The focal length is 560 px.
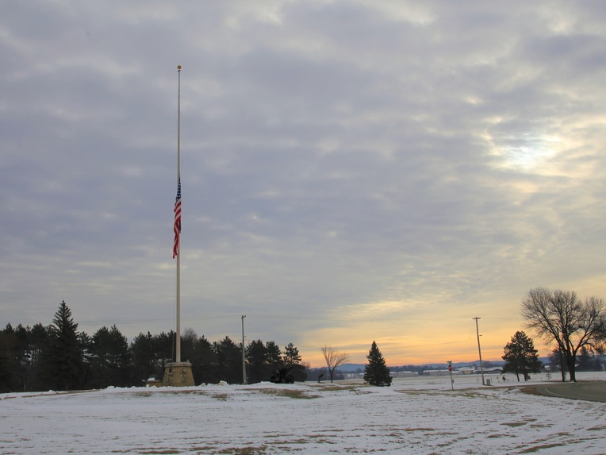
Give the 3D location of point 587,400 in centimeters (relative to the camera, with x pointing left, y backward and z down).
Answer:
(-1801, -3657, 1096)

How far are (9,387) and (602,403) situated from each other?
7298cm

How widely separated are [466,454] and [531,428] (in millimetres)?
7496

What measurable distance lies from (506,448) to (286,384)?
27277 millimetres

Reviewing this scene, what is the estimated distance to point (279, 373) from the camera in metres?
46.5

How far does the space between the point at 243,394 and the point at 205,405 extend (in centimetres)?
569

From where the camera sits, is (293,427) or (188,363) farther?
(188,363)

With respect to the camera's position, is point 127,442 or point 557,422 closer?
point 127,442

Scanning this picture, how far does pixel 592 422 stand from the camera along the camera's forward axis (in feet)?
83.1

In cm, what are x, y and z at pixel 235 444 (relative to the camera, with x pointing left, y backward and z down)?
(217, -1800, 688)

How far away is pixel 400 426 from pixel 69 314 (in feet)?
199

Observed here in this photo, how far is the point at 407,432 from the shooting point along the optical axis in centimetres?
2183

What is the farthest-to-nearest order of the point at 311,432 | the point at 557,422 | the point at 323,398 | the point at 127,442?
1. the point at 323,398
2. the point at 557,422
3. the point at 311,432
4. the point at 127,442

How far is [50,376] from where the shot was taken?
232 ft

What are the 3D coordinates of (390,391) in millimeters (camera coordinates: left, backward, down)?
(-6873, -44903, 12930)

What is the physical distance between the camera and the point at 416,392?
46173 mm

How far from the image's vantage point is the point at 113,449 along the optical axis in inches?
638

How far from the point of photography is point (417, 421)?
2575 cm

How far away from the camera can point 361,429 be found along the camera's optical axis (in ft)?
73.8

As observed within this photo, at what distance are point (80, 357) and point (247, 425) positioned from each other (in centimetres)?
5812

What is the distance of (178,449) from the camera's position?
54.8ft

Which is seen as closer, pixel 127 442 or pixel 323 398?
pixel 127 442

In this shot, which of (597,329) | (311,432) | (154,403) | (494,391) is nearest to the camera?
(311,432)
